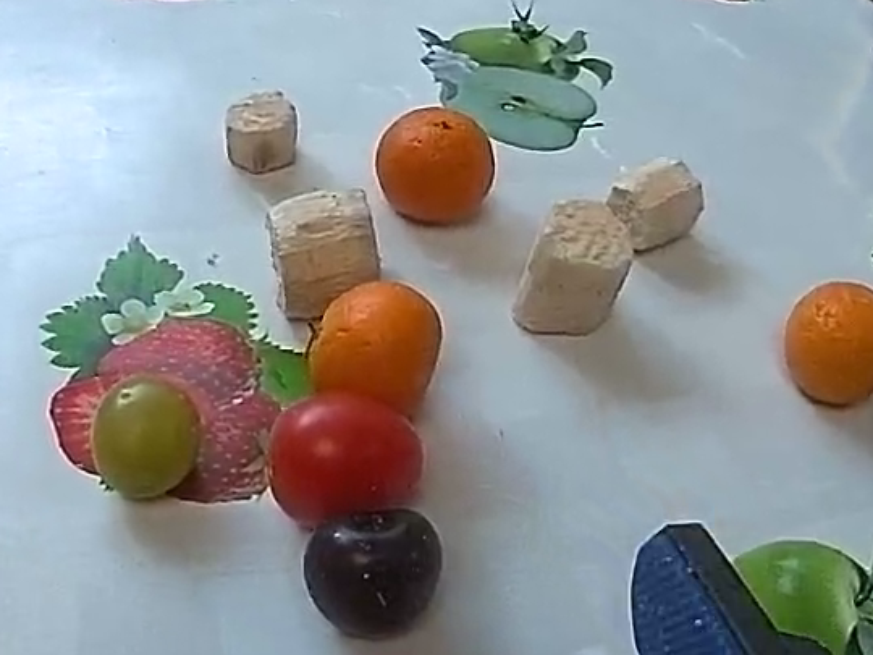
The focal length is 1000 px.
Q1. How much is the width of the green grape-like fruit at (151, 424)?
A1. About 2.4 cm

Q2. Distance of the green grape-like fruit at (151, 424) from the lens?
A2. About 21.8 cm

